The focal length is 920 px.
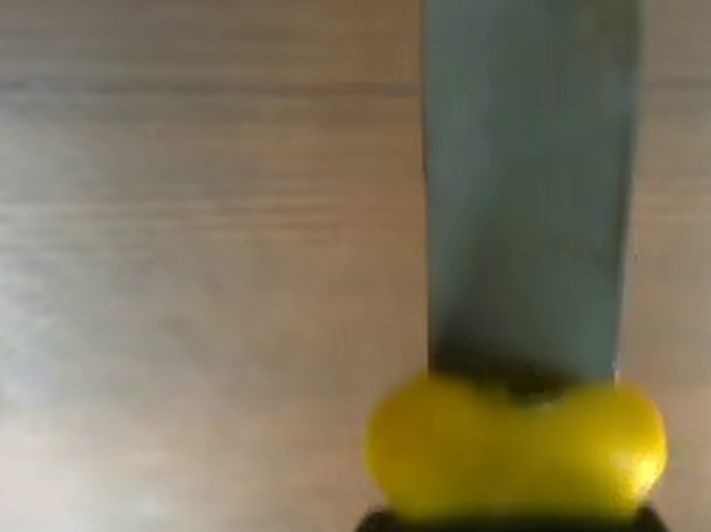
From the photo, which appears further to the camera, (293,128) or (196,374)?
(196,374)

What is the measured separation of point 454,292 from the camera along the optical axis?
0.272ft

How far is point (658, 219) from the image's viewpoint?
0.463 ft

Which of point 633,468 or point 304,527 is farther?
point 304,527

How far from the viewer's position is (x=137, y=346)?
16.2 centimetres

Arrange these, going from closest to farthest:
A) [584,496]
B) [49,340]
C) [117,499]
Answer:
[584,496] → [49,340] → [117,499]

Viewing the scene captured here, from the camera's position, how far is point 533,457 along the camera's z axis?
81mm

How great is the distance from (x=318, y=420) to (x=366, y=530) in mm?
84

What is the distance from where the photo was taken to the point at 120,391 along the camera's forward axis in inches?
6.64

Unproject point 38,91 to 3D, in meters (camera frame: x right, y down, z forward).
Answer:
(-0.042, -0.024, 0.133)

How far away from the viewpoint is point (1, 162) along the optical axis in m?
0.140

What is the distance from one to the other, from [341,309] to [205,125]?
39mm

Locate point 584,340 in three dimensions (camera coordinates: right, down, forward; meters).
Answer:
(0.021, 0.007, 0.081)

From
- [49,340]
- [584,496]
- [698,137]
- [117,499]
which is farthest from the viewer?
[117,499]

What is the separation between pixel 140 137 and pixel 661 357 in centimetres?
9.4

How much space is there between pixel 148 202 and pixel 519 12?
80mm

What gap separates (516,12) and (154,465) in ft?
0.423

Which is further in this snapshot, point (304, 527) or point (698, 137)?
point (304, 527)

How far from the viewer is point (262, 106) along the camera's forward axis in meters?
0.132

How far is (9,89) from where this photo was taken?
13.3 cm

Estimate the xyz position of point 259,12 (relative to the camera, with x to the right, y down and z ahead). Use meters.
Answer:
(-0.012, -0.033, 0.124)

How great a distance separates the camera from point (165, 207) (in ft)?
0.472
